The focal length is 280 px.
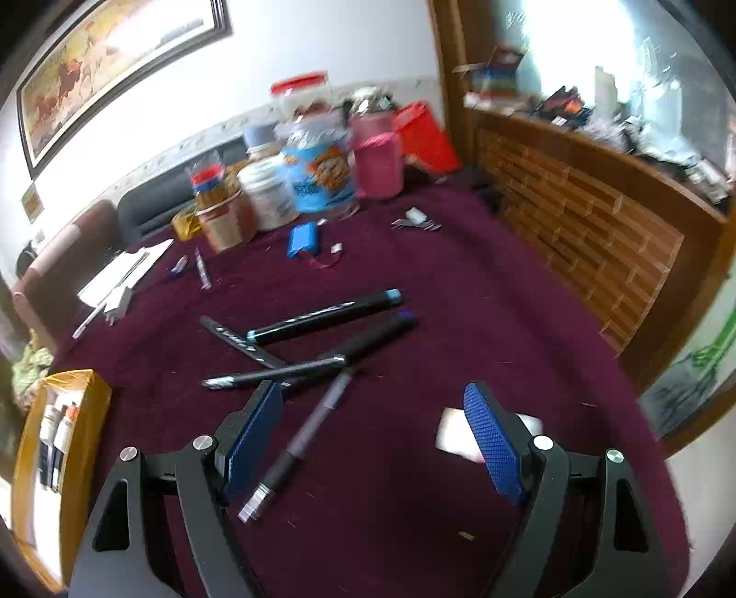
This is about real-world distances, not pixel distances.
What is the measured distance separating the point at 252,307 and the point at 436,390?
218 mm

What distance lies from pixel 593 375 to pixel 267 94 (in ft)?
5.819

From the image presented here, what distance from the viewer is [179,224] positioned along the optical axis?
48.5cm

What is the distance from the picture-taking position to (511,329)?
0.227m

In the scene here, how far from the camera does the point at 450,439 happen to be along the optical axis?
0.502ft

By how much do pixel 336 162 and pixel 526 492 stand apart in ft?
1.316

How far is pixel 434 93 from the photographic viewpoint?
4.367 ft

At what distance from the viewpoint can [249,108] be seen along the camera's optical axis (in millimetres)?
1187

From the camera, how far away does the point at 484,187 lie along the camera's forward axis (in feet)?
3.431

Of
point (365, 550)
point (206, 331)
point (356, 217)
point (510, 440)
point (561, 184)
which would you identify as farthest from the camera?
point (561, 184)

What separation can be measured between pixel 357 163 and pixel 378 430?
37.1 centimetres

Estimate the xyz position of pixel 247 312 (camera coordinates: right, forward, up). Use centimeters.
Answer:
(-13.7, 29.8, -0.1)

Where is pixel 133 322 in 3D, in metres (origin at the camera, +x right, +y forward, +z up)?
(-0.365, 0.325, -0.018)

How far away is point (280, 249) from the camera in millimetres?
381

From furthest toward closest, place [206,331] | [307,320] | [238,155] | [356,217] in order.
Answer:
1. [238,155]
2. [356,217]
3. [206,331]
4. [307,320]

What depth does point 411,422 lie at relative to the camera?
0.614ft

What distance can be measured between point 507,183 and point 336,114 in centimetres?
87.5

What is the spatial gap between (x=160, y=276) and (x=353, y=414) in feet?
1.461

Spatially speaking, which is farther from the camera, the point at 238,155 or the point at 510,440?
the point at 238,155

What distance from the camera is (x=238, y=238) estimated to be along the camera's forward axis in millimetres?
404

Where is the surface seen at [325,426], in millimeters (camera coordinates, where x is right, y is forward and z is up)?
(-32, 193, -85)

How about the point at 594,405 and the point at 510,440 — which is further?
the point at 594,405

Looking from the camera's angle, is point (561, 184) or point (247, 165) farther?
point (561, 184)
